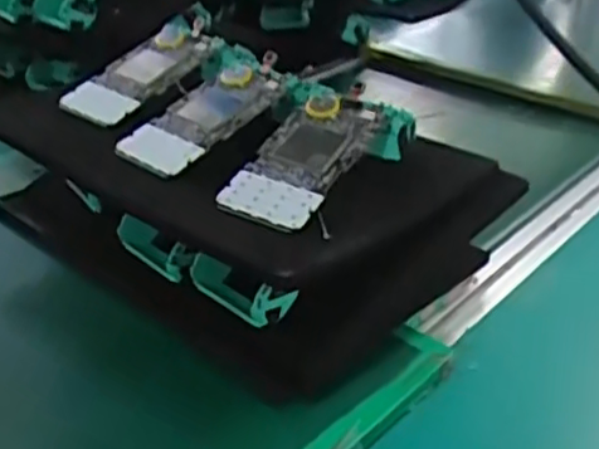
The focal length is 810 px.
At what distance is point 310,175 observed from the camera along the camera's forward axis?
53.1cm

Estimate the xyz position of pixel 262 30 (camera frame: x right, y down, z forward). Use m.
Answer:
(-0.054, -0.280, 1.167)

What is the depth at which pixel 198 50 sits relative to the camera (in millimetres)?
688

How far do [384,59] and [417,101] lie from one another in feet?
0.466

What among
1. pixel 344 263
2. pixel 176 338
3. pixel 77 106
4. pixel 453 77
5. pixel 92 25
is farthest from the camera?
pixel 453 77

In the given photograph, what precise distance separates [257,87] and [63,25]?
13.71 inches

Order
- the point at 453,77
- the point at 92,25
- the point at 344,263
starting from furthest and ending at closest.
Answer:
the point at 453,77
the point at 92,25
the point at 344,263

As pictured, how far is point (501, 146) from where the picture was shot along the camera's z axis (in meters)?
1.110

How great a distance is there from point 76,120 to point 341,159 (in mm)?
233

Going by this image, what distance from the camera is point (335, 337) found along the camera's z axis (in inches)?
20.49

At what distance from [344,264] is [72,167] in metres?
0.207

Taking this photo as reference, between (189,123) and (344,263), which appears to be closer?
(344,263)

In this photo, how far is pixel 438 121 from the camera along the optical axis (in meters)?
1.091

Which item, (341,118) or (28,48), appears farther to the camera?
(28,48)

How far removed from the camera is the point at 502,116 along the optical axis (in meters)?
1.056

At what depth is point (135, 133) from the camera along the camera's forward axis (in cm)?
60.2

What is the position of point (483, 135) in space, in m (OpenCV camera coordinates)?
(0.252, -0.122, 1.098)

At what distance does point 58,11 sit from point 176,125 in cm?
34.6

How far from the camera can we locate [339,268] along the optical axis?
0.505 meters

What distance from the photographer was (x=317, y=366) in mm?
519

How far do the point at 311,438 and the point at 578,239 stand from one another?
0.419 metres

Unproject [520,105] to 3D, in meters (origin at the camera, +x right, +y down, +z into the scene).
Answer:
(0.290, -0.157, 1.056)

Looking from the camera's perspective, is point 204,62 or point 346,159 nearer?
point 346,159
